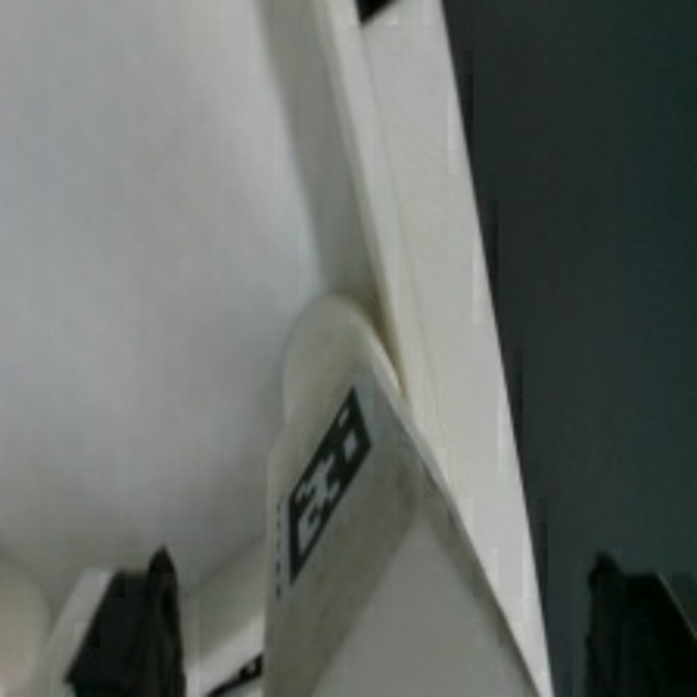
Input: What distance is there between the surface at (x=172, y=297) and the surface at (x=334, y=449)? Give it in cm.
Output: About 7.3 centimetres.
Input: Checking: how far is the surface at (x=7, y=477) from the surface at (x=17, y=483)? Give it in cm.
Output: About 0.3 centimetres.
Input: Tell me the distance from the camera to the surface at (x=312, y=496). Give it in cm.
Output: About 10.0 centimetres.
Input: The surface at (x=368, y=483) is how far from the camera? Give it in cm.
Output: About 8.4 centimetres.
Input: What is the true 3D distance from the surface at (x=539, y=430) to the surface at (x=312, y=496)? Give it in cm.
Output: About 11.7 centimetres.
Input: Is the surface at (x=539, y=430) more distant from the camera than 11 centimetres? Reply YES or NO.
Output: YES.
